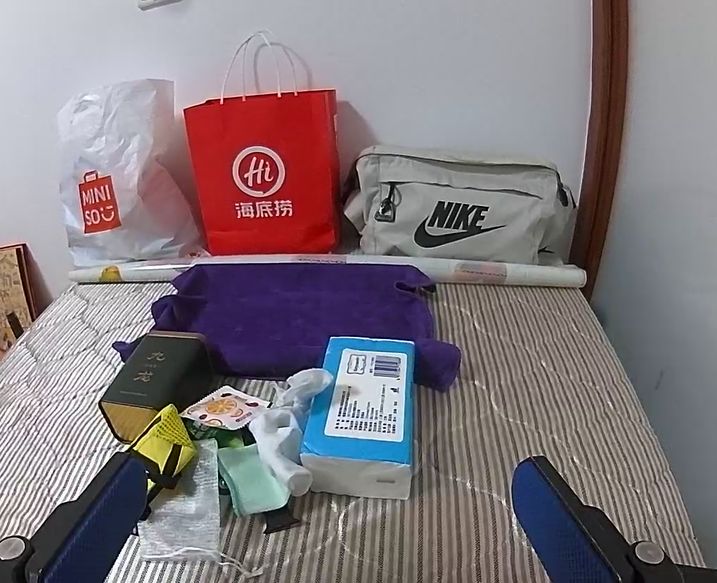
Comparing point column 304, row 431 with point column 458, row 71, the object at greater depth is point column 458, row 71.
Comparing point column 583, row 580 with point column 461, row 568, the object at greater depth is point column 461, row 568.
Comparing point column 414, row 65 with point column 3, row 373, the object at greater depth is point column 414, row 65.
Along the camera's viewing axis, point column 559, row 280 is 645 mm out.
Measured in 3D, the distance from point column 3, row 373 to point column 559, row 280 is 869 mm.
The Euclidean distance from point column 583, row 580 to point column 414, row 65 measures 764 mm.
